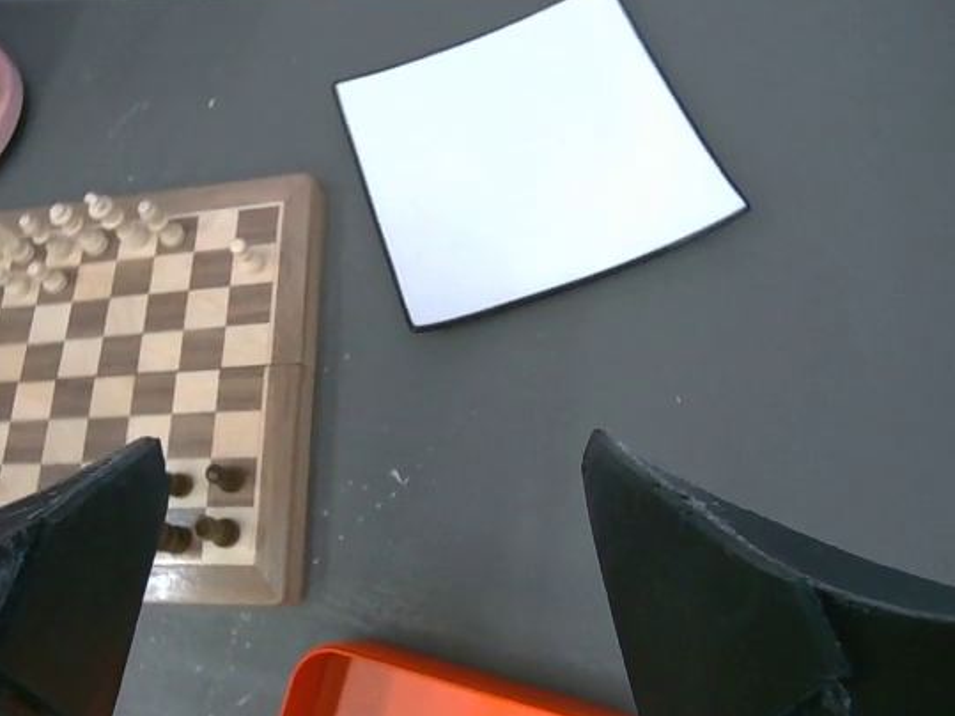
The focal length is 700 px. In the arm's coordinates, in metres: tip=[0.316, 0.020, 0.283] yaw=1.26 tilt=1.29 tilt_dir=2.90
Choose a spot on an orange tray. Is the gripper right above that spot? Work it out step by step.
Orange tray: pixel (372, 709)
Where the gripper would land: (489, 578)
Error right in the image: about -0.067 m
Error up in the image: about -0.068 m
Image right, in the arm's axes = (cos(yaw), sin(yaw)) = (cos(1.26), sin(1.26)) = (0.306, 0.952)
Image up, in the arm's axes = (-sin(yaw), cos(yaw)) = (-0.952, 0.306)
Move = error right * image right + error up * image up = -0.067 * (0.306, 0.952) + (-0.068) * (-0.952, 0.306) = (0.044, -0.085) m
Target = tip + move = (0.316, 0.020) + (0.044, -0.085) = (0.360, -0.065) m
Length of the move = sqrt(0.044^2 + (-0.085)^2) = 0.096 m
Lined up (within 0.02 m)? 0.096 >= 0.02, so no
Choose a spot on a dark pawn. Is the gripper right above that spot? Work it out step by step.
Dark pawn: pixel (220, 532)
Where the gripper would land: (489, 578)
Error right in the image: about -0.146 m
Error up in the image: about 0.022 m
Image right, in the arm's axes = (cos(yaw), sin(yaw)) = (cos(1.26), sin(1.26)) = (0.306, 0.952)
Image up, in the arm's axes = (-sin(yaw), cos(yaw)) = (-0.952, 0.306)
Move = error right * image right + error up * image up = -0.146 * (0.306, 0.952) + 0.022 * (-0.952, 0.306) = (-0.066, -0.132) m
Target = tip + move = (0.316, 0.020) + (-0.066, -0.132) = (0.250, -0.112) m
Length of the move = sqrt((-0.066)^2 + (-0.132)^2) = 0.148 m
Lined up (within 0.02 m)? 0.148 >= 0.02, so no
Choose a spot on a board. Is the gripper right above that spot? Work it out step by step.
Board: pixel (185, 342)
Where the gripper would land: (489, 578)
Error right in the image: about -0.191 m
Error up in the image: about 0.150 m
Image right, in the arm's axes = (cos(yaw), sin(yaw)) = (cos(1.26), sin(1.26)) = (0.306, 0.952)
Image up, in the arm's axes = (-sin(yaw), cos(yaw)) = (-0.952, 0.306)
Move = error right * image right + error up * image up = -0.191 * (0.306, 0.952) + 0.150 * (-0.952, 0.306) = (-0.201, -0.136) m
Target = tip + move = (0.316, 0.020) + (-0.201, -0.136) = (0.115, -0.116) m
Length of the move = sqrt((-0.201)^2 + (-0.136)^2) = 0.243 m
Lined up (within 0.02 m)? 0.243 >= 0.02, so no
